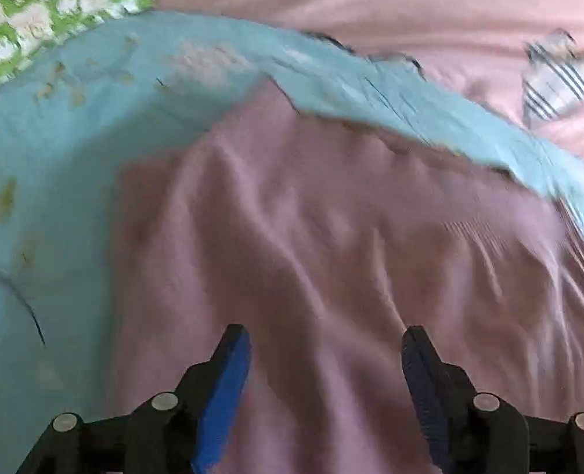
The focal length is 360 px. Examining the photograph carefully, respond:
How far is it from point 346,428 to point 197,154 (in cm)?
17.1

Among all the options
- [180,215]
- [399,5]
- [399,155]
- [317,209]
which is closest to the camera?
[180,215]

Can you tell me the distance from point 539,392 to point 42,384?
31.4 cm

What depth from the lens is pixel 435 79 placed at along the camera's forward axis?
16.87 inches

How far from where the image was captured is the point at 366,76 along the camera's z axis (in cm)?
36.6

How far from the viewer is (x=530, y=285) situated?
25.3cm

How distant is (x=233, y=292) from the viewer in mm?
185

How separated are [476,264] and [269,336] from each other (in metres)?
0.169

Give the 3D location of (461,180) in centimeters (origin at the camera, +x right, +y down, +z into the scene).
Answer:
(15.3, -5.2, 29.7)

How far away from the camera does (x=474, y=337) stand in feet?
0.667

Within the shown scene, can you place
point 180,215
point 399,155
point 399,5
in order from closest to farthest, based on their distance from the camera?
point 180,215
point 399,155
point 399,5

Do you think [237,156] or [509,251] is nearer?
[237,156]

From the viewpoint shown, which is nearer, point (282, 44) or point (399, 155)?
point (399, 155)

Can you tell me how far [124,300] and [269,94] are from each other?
209 millimetres

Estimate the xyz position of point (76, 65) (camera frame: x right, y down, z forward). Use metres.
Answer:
(-0.192, -0.148, 0.247)

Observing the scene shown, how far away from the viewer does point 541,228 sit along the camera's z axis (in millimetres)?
325

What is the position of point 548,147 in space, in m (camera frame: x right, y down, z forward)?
(0.422, -0.152, 0.472)

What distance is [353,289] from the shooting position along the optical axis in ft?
0.694

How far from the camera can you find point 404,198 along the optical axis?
0.269 metres

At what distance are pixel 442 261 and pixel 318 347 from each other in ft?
0.379

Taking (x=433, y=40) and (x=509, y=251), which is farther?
(x=433, y=40)

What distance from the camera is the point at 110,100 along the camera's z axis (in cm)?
24.3

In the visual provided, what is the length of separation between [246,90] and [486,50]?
13.55 inches
